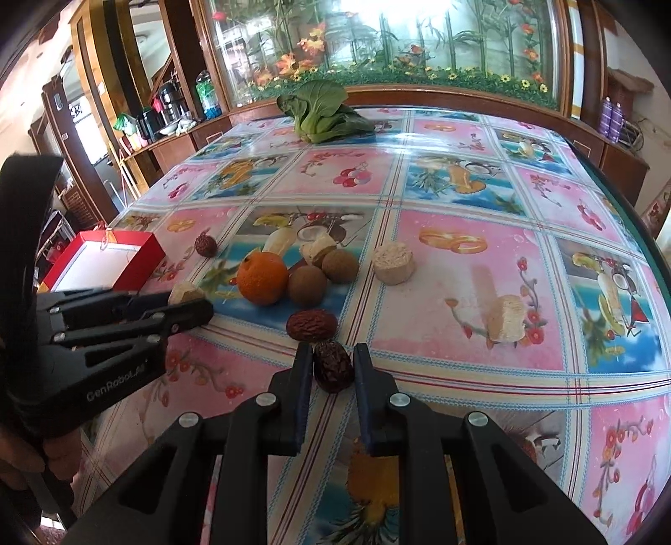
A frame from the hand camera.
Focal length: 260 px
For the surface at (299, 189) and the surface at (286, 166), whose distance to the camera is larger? Comparing how far the surface at (299, 189) and the surface at (286, 166) are from the camera, the farther is the surface at (286, 166).
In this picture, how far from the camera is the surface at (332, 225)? From where the picture was taken, the surface at (332, 225) is about 8.2 inches away.
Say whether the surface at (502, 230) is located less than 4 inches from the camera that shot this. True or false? False
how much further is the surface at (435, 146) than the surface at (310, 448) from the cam Subtracting the depth of the surface at (310, 448) from that of the surface at (435, 146) gives 7.6 inches.
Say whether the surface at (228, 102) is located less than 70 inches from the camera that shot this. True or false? True
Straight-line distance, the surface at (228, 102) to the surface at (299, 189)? distance from the surface at (228, 102) to the surface at (299, 189) is roughly 53.4 inches
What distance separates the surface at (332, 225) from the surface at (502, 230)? The 3D distance between the surface at (332, 225) and the surface at (502, 230) comes to 5.6 inches.
